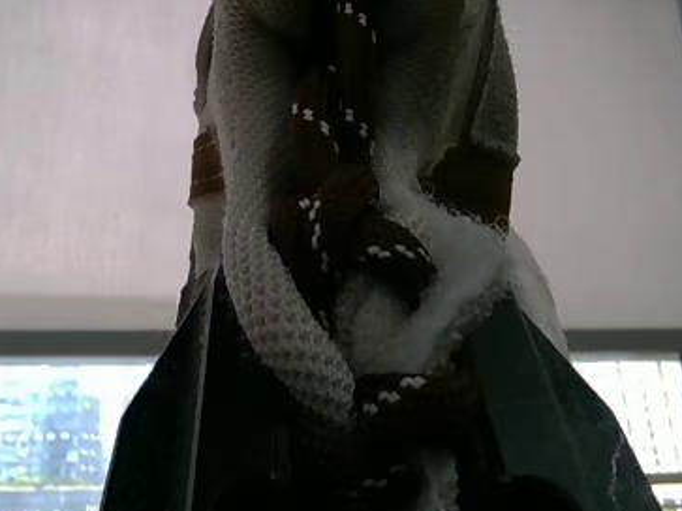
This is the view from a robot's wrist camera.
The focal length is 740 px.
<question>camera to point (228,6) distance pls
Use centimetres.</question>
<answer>8.0</answer>
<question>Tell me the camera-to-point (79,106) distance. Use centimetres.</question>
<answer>89.2</answer>
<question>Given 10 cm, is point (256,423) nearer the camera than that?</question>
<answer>yep</answer>
